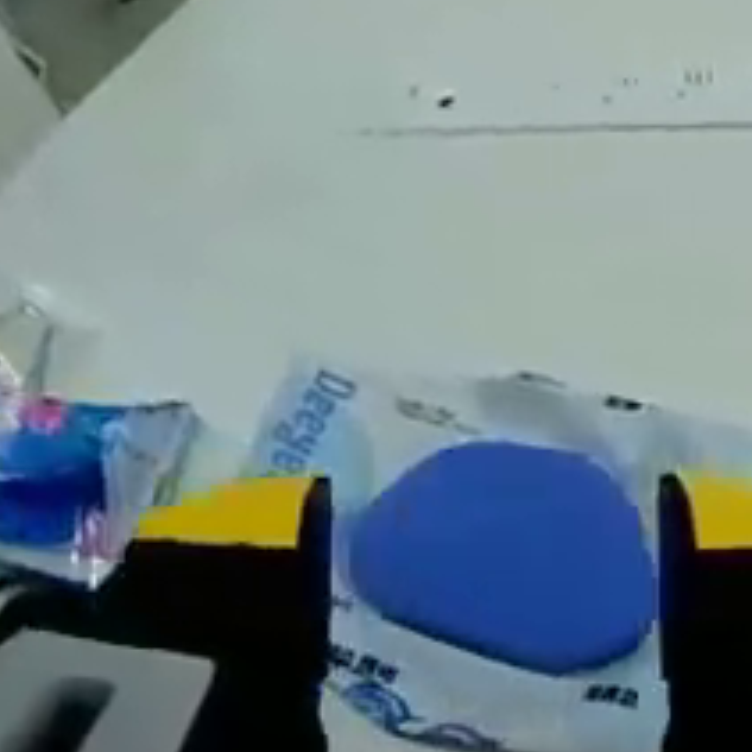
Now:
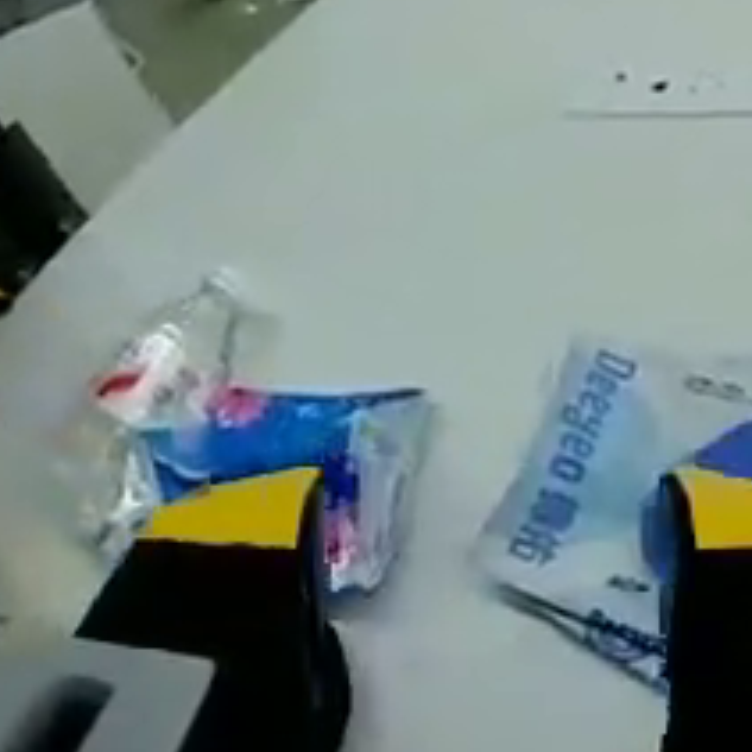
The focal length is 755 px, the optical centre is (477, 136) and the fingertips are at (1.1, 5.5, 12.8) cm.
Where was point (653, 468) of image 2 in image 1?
[361, 489]
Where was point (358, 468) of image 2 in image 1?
[109, 475]
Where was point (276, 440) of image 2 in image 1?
[66, 445]
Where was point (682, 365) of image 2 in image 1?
[395, 388]
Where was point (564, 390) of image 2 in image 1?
[279, 408]
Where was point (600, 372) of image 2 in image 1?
[318, 392]
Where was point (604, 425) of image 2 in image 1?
[317, 444]
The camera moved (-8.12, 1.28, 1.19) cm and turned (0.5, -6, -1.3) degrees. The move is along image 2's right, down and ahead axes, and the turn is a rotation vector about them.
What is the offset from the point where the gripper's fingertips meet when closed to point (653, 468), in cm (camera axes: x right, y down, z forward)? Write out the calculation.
Same point in image 1: (361, 489)
Lens distortion: too large to triangulate
Estimated depth ≈ 24.4 cm
Right of the camera ≈ 6.2 cm
Down from the camera ≈ 11.8 cm
Offset = (right, down, depth) - fingertips = (6.2, 11.8, 24.4) - (1.1, 5.5, 12.8) = (5.1, 6.3, 11.6) cm
Between the fingers? no
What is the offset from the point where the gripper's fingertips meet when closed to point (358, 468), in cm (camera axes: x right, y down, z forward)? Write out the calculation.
Same point in image 1: (109, 475)
Lens distortion: too large to triangulate
Estimated depth ≈ 26.6 cm
Right of the camera ≈ -4.6 cm
Down from the camera ≈ 12.7 cm
Offset = (right, down, depth) - fingertips = (-4.6, 12.7, 26.6) - (1.1, 5.5, 12.8) = (-5.7, 7.2, 13.8) cm
Between the fingers? no
